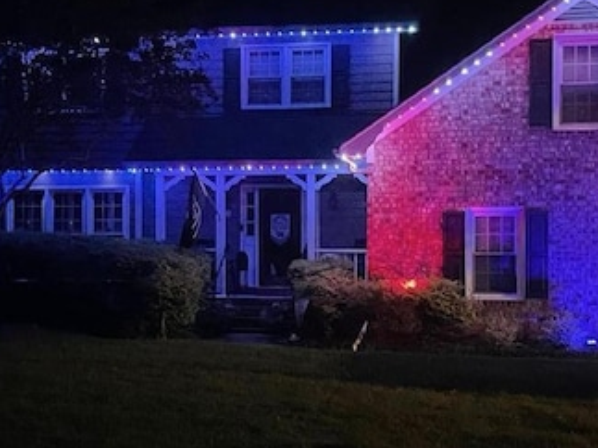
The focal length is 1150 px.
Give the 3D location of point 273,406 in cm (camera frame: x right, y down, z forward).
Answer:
(-24, 170, 1066)

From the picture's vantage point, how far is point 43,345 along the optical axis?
15304 millimetres

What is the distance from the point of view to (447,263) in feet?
60.7

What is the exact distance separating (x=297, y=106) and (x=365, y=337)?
20.7ft

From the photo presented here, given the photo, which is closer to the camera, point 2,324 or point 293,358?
point 293,358

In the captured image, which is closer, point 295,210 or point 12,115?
point 12,115

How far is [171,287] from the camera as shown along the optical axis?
57.0 ft

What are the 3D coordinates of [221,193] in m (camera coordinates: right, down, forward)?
(-1.40, -0.55, 20.67)

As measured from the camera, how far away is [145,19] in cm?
1744

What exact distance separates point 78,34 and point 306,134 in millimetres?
5770

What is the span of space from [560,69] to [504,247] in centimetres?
292

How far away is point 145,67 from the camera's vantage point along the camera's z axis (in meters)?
18.0

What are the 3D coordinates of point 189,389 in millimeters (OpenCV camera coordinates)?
(-1102, 1672, 11543)

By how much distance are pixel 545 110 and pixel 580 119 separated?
22.3 inches

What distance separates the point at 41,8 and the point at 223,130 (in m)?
5.96

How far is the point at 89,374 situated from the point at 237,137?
981 cm

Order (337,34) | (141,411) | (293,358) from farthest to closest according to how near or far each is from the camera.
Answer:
(337,34) > (293,358) > (141,411)

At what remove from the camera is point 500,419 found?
34.0 ft

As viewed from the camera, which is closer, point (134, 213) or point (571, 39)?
point (571, 39)

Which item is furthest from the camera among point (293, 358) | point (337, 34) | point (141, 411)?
point (337, 34)

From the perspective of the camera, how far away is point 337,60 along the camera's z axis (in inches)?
872

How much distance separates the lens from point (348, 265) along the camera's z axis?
60.4 feet

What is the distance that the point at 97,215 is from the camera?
2314cm
